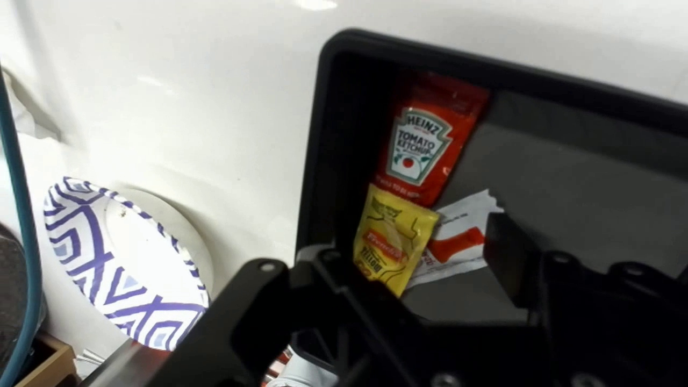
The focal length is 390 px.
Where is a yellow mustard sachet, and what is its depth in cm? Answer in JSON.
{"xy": [395, 237], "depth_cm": 20.0}
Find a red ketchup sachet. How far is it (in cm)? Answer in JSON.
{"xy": [421, 144], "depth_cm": 17.5}
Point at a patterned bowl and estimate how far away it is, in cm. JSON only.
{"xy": [145, 237], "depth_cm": 31.0}
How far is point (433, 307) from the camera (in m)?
0.227
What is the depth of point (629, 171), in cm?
15.6
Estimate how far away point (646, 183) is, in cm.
15.6
